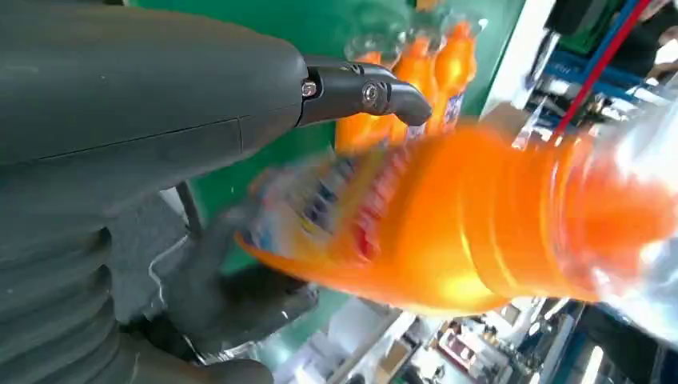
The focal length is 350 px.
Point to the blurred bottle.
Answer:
(480, 216)

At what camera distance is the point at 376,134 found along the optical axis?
432 millimetres

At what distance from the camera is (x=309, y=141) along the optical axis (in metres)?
0.459

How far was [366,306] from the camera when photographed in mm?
1837

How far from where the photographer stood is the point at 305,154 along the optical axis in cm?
46.4
